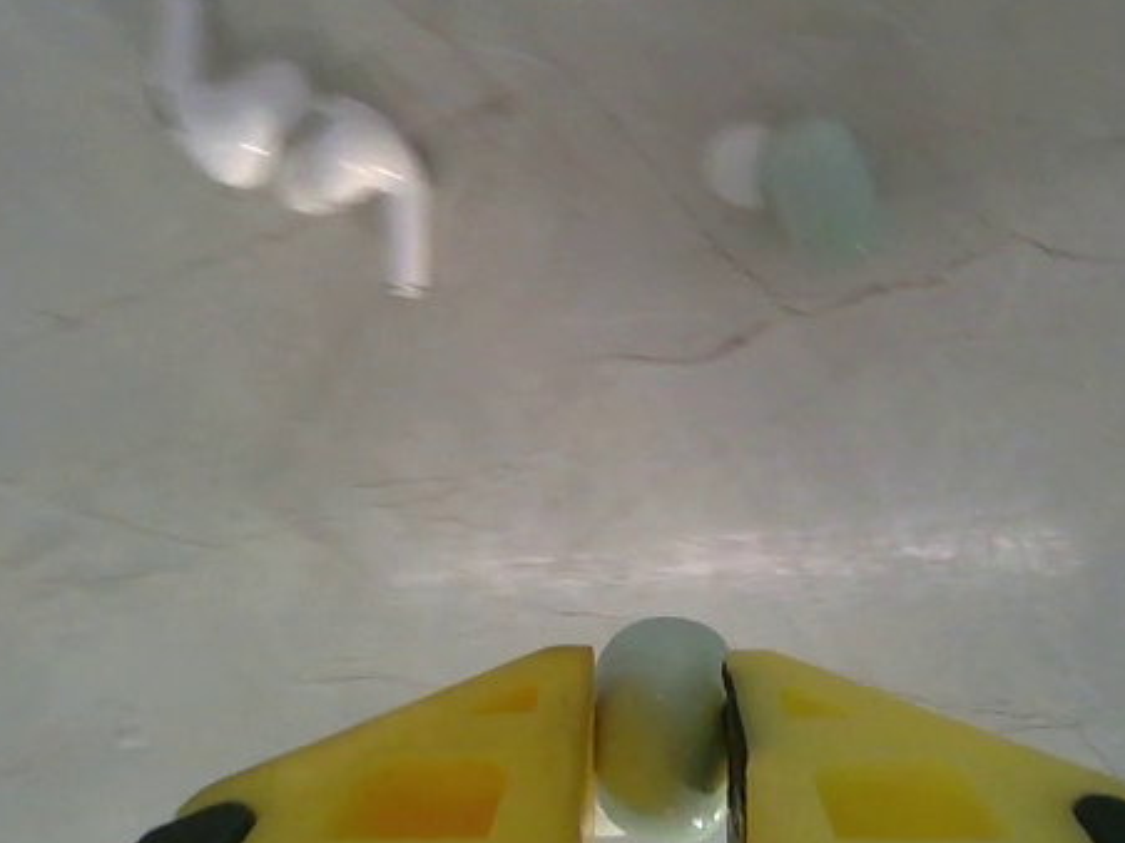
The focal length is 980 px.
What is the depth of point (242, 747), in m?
0.204
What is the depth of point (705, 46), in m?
0.148
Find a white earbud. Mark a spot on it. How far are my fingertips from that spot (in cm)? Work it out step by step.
Where the fingertips would meet: pixel (661, 700), depth ≈ 9.3 cm
White earbud: pixel (235, 123), depth ≈ 15.2 cm
Ahead = object depth - fingertip depth = 15.2 - 9.3 = 5.9 cm
Right of the fingertips ≈ -6.6 cm
Down from the fingertips ≈ -6.8 cm
Total distance = √(ahead² + right² + down²) = √(5.9² + (-6.6)² + (-6.8)²) = 11.2 cm
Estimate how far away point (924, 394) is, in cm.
15.7
